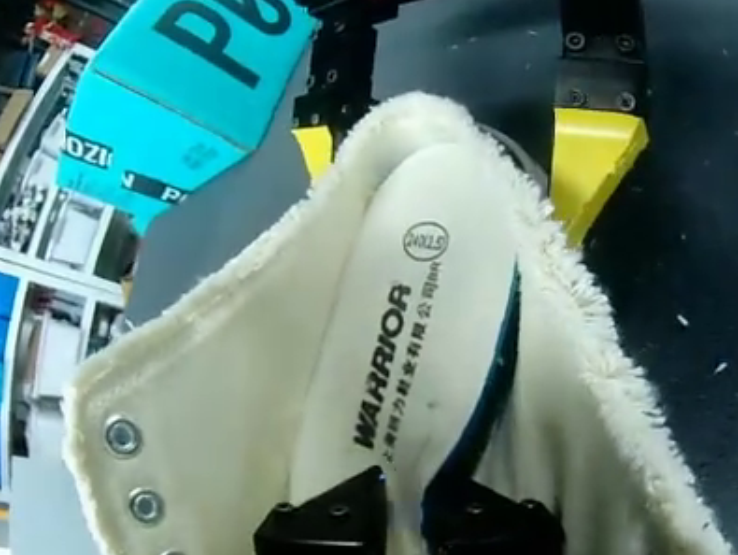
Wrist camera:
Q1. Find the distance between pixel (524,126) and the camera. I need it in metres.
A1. 0.138 metres.

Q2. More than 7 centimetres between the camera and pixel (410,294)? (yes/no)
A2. Yes.

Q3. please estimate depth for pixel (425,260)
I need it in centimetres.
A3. Depth: 11.6 centimetres.

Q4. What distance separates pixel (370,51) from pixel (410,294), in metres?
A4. My estimate is 0.092 metres.

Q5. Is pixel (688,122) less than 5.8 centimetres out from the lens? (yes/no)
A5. No.

